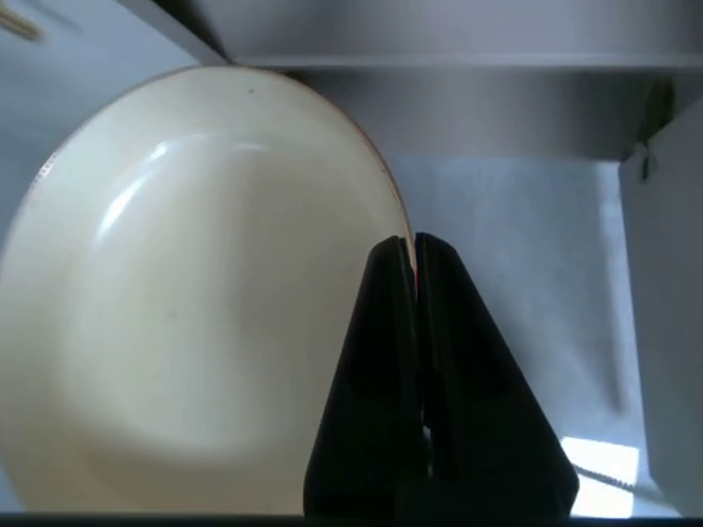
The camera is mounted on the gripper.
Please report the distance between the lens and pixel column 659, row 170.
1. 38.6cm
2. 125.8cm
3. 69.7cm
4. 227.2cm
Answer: 1
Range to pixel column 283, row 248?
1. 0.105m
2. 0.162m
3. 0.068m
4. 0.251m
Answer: 2
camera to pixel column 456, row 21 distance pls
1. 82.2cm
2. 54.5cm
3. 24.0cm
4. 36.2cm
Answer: 4
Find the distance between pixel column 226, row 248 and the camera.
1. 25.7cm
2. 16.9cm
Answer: 2
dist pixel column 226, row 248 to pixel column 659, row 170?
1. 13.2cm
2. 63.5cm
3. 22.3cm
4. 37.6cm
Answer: 4
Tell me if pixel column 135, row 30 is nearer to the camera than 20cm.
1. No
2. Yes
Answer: 1
